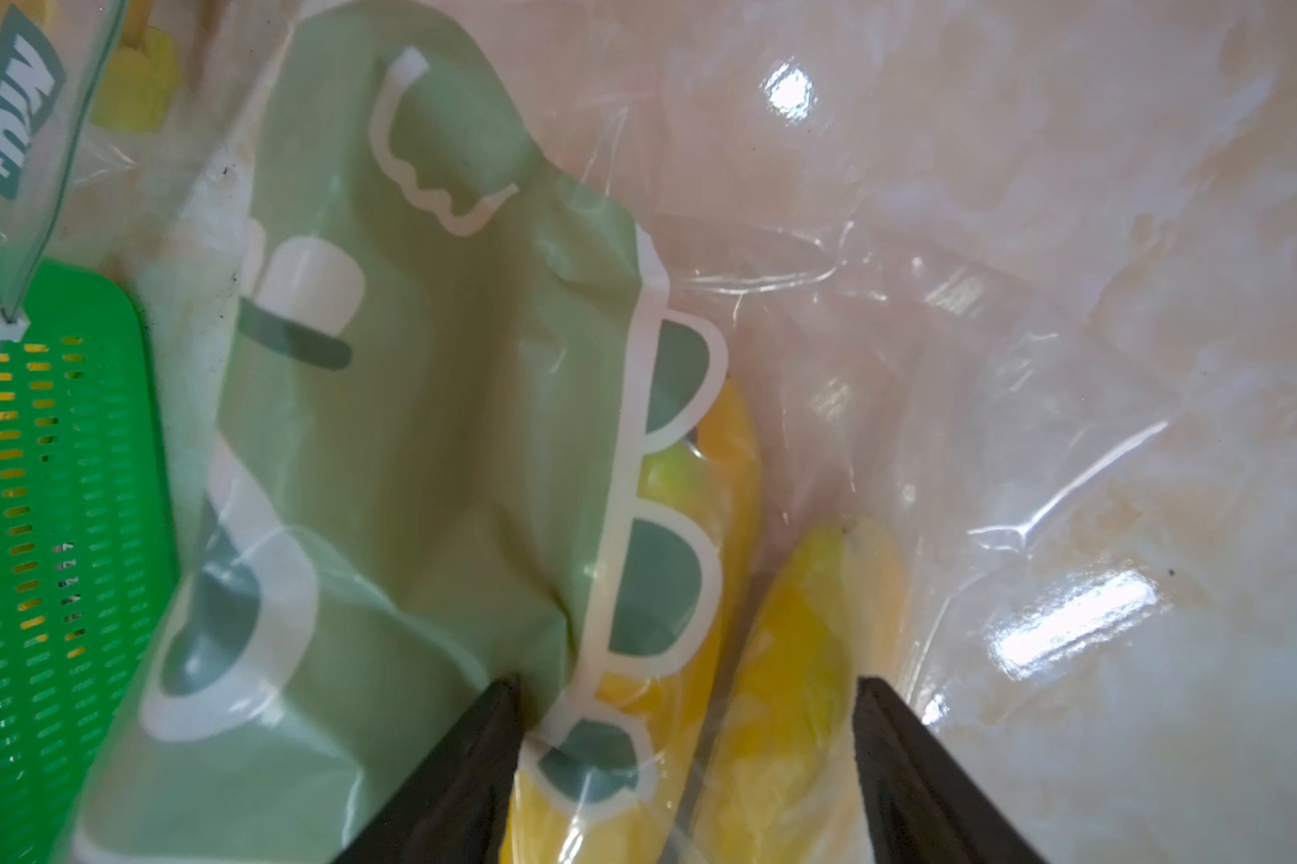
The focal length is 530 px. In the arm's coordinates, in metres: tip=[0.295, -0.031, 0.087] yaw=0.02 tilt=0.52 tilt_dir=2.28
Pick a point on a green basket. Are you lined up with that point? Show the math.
Green basket: pixel (46, 559)
Where the gripper would land: (764, 570)
Gap right in the image ≈ -0.296 m
Gap up in the image ≈ -0.017 m, after correcting for the viewing angle (in raw pixels, the point is above the landing spot)
Image right, in the arm's axes = (cos(yaw), sin(yaw)) = (cos(0.02), sin(0.02)) = (1.000, 0.020)
Image up, in the arm's axes = (-sin(yaw), cos(yaw)) = (-0.020, 1.000)
Move = gap right · image right + gap up · image up = -0.296 · (1.000, 0.020) + (-0.017) · (-0.020, 1.000) = (-0.296, -0.023) m
New position = tip + move = (0.295, -0.031) + (-0.296, -0.023) = (-0.001, -0.054) m
Length of the move = √((-0.296)² + (-0.023)²) = 0.297 m
Lined up (within 0.02 m)? 0.297 ≥ 0.02, so no
